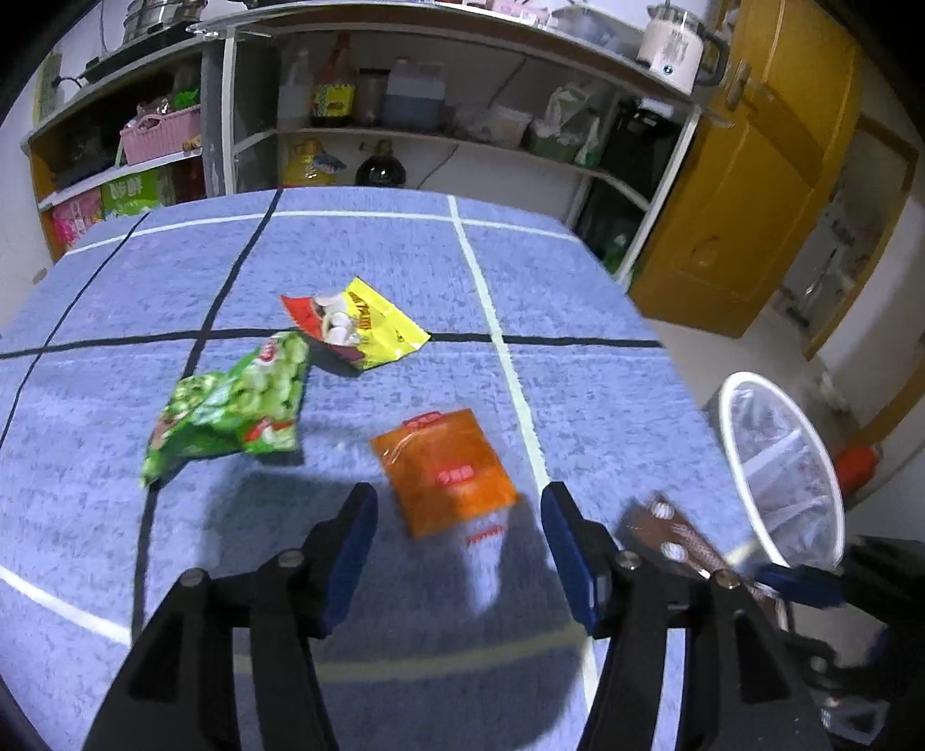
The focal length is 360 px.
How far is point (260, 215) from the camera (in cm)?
24.4
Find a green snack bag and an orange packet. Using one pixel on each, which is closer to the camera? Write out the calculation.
Green snack bag: at (245, 408), depth ~ 10.7 cm
Orange packet: at (441, 465), depth ~ 13.4 cm
Comparison: 10.7 < 13.4
Closer to the camera: green snack bag
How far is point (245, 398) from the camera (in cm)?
10.8
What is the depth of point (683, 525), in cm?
11.9
